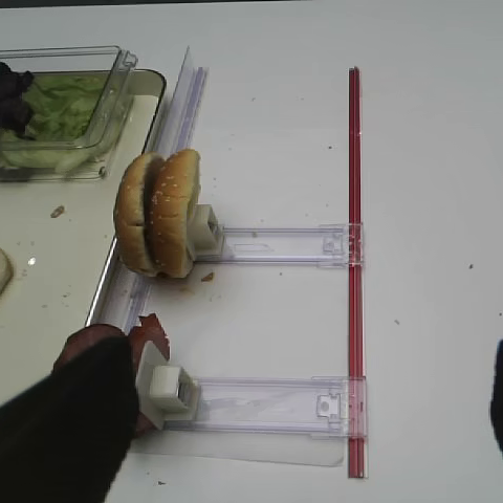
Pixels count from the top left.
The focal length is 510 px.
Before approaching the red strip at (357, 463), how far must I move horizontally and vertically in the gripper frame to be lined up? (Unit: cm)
2.6 centimeters right, 16.1 centimeters down
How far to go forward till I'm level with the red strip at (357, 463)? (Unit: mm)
132 millimeters
